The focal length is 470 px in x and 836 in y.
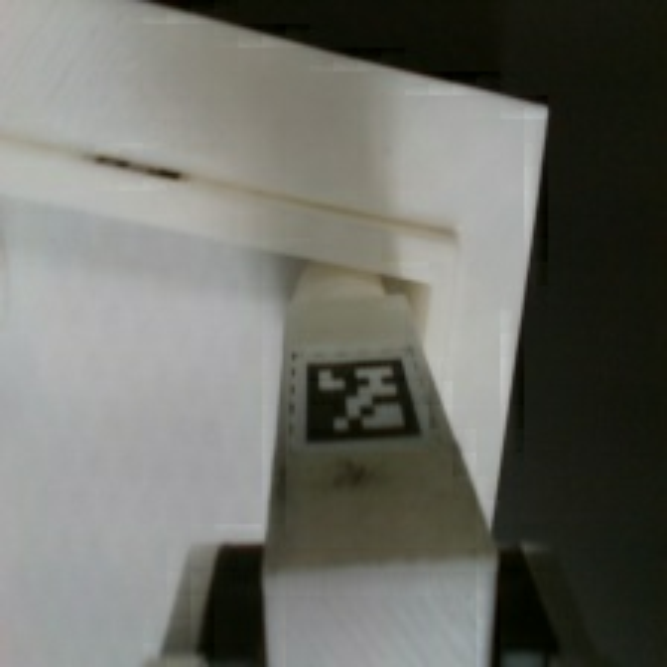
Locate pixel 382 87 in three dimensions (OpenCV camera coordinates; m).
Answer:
(0.011, -0.033, 0.113)

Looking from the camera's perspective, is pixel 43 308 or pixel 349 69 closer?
pixel 349 69

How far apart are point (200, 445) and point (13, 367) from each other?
5.6cm

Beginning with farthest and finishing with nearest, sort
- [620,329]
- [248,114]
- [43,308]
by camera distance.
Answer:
[620,329]
[43,308]
[248,114]

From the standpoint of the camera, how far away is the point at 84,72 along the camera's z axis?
105 mm

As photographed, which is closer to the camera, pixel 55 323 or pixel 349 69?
pixel 349 69

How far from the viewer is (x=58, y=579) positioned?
15.5cm

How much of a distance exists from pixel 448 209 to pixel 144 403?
0.098 metres

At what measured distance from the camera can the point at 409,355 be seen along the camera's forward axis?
90mm

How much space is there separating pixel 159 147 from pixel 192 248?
0.033 m

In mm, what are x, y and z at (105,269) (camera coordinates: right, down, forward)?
(-69, -10, 140)

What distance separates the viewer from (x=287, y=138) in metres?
0.113

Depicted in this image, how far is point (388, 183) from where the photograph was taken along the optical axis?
0.386ft

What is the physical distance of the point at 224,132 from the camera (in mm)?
112

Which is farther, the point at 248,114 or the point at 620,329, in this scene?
the point at 620,329

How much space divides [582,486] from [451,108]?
0.335 ft

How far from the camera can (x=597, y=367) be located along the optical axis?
16.3 centimetres

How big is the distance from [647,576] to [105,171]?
20.0cm

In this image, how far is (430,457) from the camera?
0.071m

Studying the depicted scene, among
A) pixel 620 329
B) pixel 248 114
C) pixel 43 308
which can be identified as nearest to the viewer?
pixel 248 114

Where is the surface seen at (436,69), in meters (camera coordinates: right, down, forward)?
(0.029, -0.043, 0.141)

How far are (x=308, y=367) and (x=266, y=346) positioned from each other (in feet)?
0.210

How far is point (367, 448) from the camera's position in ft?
0.238
